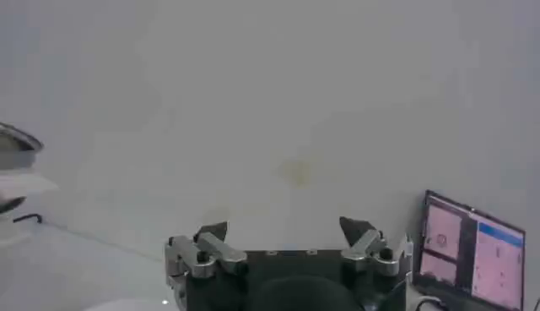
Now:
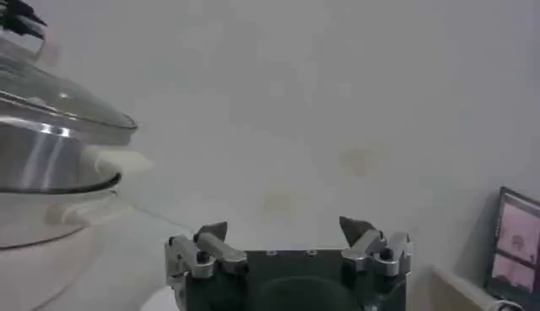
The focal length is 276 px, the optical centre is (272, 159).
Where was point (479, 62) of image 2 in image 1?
[401, 76]
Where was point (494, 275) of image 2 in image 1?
[422, 272]
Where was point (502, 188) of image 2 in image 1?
[427, 191]
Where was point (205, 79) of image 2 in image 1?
[138, 92]
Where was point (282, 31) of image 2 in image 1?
[216, 45]
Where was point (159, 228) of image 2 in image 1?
[88, 248]
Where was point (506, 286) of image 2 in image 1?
[433, 281]
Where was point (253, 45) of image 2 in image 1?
[187, 58]
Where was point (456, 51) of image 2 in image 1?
[380, 65]
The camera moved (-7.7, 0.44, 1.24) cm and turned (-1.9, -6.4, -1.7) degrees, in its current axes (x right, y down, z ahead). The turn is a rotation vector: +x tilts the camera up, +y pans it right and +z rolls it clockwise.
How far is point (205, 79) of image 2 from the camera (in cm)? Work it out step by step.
Match in image 1: (138, 92)
Lens distortion: small
Corrected for the turn = (138, 92) rotated by (1.9, 6.4, 1.7) degrees = (175, 82)
Disparity in x = 175 − 205 = -30 px
Pixels from centre = 175 − 272 = -97 px
Depth = (focal length × move right − pixels from centre × move ahead) ÷ disparity = (276 × (-7.7) − (-97) × 1.24) ÷ (-30) = (-2125.2 − (-120.28)) ÷ (-30) = -2004.92 ÷ (-30) = 66.8 cm
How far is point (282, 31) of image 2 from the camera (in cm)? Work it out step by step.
Match in image 1: (216, 45)
Lens distortion: small
Corrected for the turn = (216, 45) rotated by (1.9, 6.4, 1.7) degrees = (250, 35)
Disparity in x = 250 − 282 = -32 px
Pixels from centre = 250 − 272 = -22 px
Depth = (focal length × move right − pixels from centre × move ahead) ÷ disparity = (276 × (-7.7) − (-22) × 1.24) ÷ (-32) = (-2125.2 − (-27.28)) ÷ (-32) = -2097.92 ÷ (-32) = 65.6 cm
